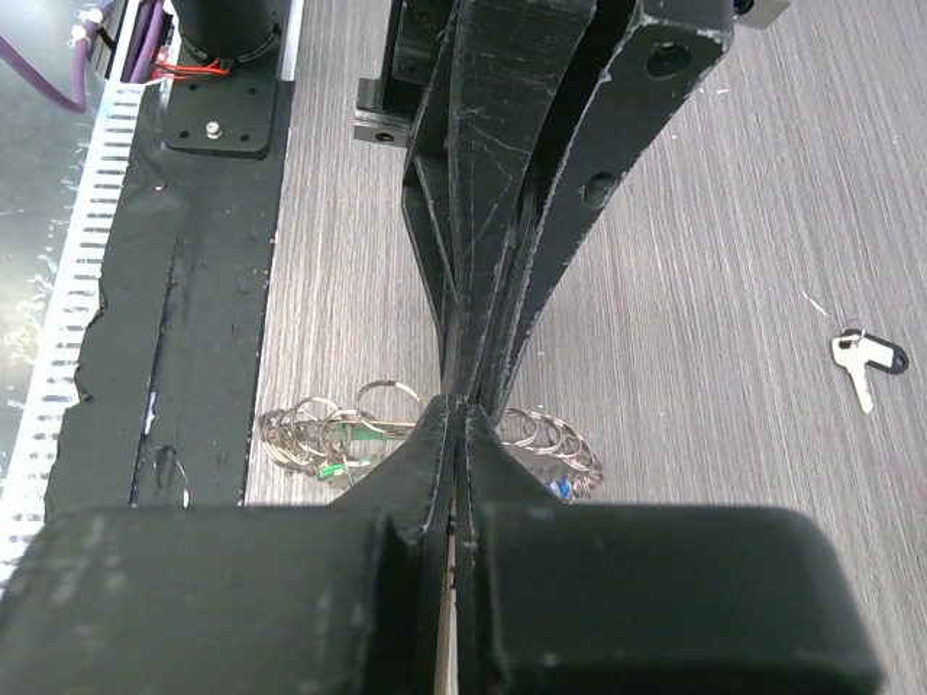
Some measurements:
### how far is the thin key at pixel (850, 355) off the gripper centerline, left or right? (in millimeters) Return JSON. Positive means left.
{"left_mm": -262}

### Tell me how far into the scene the thin key at pixel (850, 355) sits, measured from the camera. (in millimeters) Return JSON.
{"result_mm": 380}

